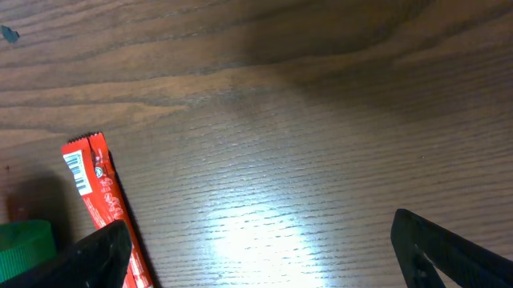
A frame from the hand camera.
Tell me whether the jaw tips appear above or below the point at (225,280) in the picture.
In the picture, the jaw tips are above the point at (225,280).
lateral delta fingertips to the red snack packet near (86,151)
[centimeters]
It comes to 12.6 centimeters to the left.
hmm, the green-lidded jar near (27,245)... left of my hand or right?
Confirmed: left.
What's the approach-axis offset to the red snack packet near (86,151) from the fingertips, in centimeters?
About 10.0 centimeters.
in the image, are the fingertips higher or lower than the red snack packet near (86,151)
The fingertips are lower in the image.
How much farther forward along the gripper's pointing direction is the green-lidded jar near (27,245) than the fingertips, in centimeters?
Roughly 5.8 centimeters ahead of the tips.
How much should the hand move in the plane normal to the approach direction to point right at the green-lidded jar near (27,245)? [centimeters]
Shift 15.5 centimeters to the left and 6.6 centimeters down.
